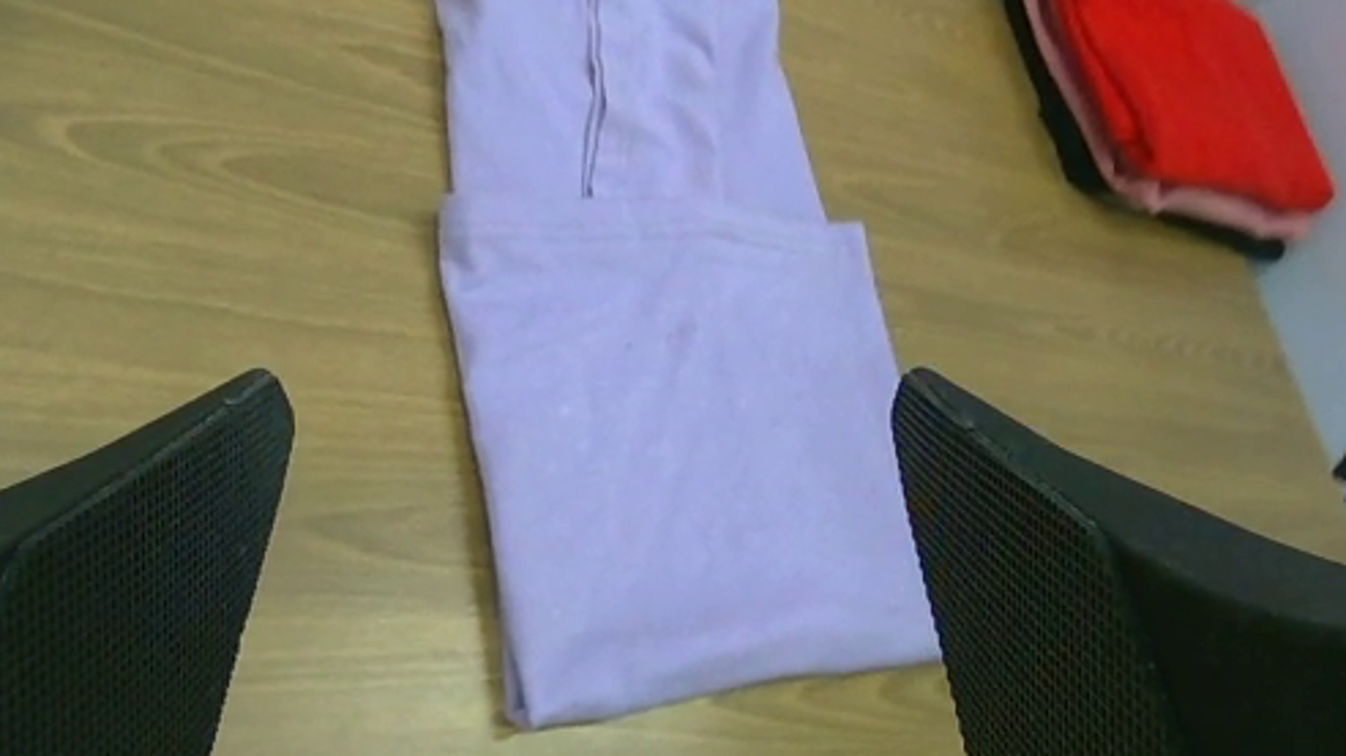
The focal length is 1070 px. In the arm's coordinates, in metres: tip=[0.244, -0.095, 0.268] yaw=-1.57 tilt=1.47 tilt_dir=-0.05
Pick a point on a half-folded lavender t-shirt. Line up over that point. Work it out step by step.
Half-folded lavender t-shirt: pixel (637, 307)
Where the gripper would land: (212, 714)
Gap right in the picture ~ 0.148 m
Gap up in the picture ~ 0.187 m
Picture right, in the arm's axes = (cos(yaw), sin(yaw)) = (cos(-1.57), sin(-1.57)) = (0.001, -1.000)
Picture up, in the arm's axes = (-sin(yaw), cos(yaw)) = (1.000, 0.001)
Move = gap right * picture right + gap up * picture up = 0.148 * (0.001, -1.000) + 0.187 * (1.000, 0.001) = (0.187, -0.148) m
Goal = tip + move = (0.244, -0.095) + (0.187, -0.148) = (0.431, -0.243) m
Distance to move = sqrt(0.187**2 + (-0.148)**2) = 0.238 m
Lined up before the move (within 0.02 m)? 0.238 >= 0.02, so no
